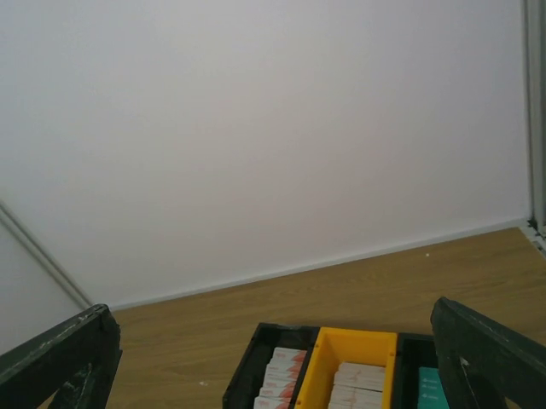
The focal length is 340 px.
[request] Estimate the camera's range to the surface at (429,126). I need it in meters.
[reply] 0.608 m.
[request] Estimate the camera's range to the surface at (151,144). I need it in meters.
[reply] 0.700 m.
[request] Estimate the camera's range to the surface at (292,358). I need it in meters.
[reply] 0.577 m.
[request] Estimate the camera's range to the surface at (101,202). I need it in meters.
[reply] 0.802 m.
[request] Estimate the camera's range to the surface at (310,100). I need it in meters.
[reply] 0.611 m.
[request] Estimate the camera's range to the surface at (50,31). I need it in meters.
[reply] 0.606 m.
